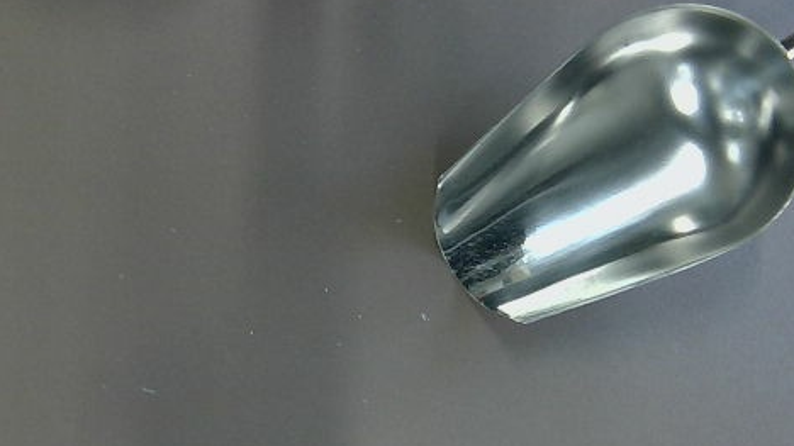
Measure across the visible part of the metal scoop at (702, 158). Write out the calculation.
Physical size ≈ 9.5 cm
Edge pixels: (639, 16), (740, 242)
Size in the image = √((740 - 639)² + (242 - 16)²) = 248 px
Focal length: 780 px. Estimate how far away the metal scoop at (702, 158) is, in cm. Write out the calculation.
Depth = focal length × physical size / size in the image = 780 × 9.5 / 248 = 29.9 cm
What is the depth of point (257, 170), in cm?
34.5
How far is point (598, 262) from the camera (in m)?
0.32
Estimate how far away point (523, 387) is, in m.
0.34
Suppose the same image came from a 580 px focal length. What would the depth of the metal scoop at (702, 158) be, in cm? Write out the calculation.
Depth = focal length × physical size / size in the image = 580 × 9.5 / 248 = 22.2 cm
